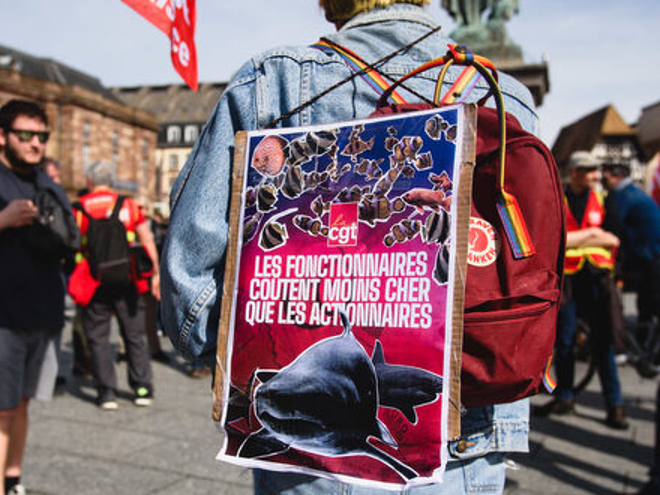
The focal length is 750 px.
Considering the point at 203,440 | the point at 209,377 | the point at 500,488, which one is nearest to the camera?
the point at 500,488

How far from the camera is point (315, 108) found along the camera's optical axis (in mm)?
1384

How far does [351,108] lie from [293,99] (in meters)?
0.11

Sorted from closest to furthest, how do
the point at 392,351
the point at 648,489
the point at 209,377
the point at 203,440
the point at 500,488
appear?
the point at 392,351
the point at 500,488
the point at 648,489
the point at 203,440
the point at 209,377

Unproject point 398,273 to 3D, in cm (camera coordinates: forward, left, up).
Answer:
(119, -11, -4)

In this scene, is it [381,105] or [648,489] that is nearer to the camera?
[381,105]

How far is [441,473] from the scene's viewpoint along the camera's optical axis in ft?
3.83

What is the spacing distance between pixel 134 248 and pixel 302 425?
17.3 ft

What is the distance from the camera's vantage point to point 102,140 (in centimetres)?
5994

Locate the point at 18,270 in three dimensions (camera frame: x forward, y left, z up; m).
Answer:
(3.17, 1.35, -0.10)

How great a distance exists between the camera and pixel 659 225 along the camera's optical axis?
6.42 meters

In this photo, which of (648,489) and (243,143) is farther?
(648,489)

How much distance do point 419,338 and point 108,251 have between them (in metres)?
5.08

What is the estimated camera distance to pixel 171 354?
28.4 feet

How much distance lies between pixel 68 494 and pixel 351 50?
10.1 ft

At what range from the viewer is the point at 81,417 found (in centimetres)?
537

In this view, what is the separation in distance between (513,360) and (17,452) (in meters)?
2.78

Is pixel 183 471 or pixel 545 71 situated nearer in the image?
pixel 183 471

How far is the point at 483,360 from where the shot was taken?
1.19 metres

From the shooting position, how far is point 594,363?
6.44 m

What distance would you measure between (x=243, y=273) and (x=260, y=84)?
0.37m

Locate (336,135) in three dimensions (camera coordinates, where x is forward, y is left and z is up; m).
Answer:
(1.28, -0.01, 0.19)

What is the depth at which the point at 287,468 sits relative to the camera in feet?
4.04
